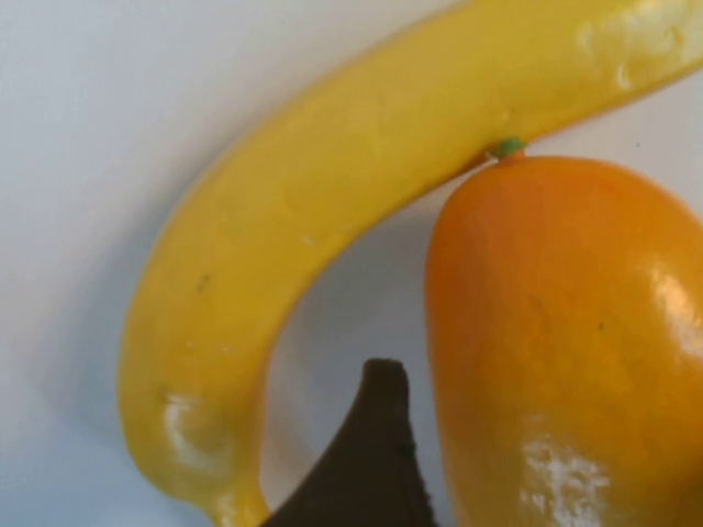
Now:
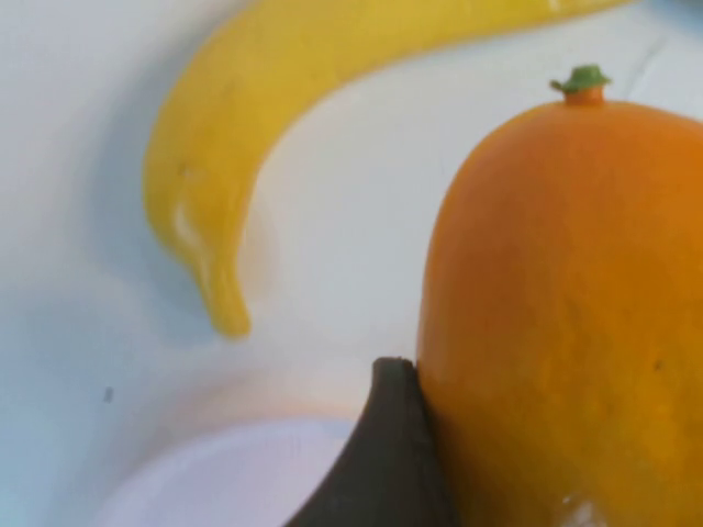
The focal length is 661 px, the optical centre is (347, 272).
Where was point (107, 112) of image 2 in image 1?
[72, 315]
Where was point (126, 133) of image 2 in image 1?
[100, 335]
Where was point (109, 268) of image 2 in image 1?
[110, 497]
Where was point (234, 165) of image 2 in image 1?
[226, 374]
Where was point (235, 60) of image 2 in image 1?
[200, 249]
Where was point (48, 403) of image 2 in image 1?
out of view
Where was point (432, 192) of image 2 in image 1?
hidden
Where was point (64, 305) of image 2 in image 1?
out of view
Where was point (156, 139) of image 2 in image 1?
[122, 361]
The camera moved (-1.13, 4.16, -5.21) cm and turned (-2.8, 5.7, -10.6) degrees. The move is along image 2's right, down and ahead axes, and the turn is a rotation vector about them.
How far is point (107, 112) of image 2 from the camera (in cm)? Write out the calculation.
Same point in image 1: (72, 315)
Lens distortion: small
Corrected for the turn = (72, 315) rotated by (2.8, -5.7, 10.6) degrees = (-9, 224)
Shift in x = -9 - 107 = -116 px
Pixels from centre = -9 - 347 = -356 px
Depth = (focal length * move right - pixels from centre * move ahead) / shift = (661 * (-1.13) - (-356) * (-5.21)) / (-116) = (-746.93 - 1854.76) / (-116) = -2601.69 / (-116) = 22.4 cm
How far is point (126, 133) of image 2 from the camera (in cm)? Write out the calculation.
Same point in image 1: (100, 335)
Lens distortion: small
Corrected for the turn = (100, 335) rotated by (2.8, -5.7, 10.6) degrees = (18, 250)
Shift in y = 250 - 133 = 117 px
Pixels from centre = 250 - 272 = -22 px
Depth = (focal length * move down - pixels from centre * move ahead) / shift = (661 * 4.16 - (-22) * (-5.21)) / 117 = (2749.76 - 114.62) / 117 = 2635.14 / 117 = 22.5 cm
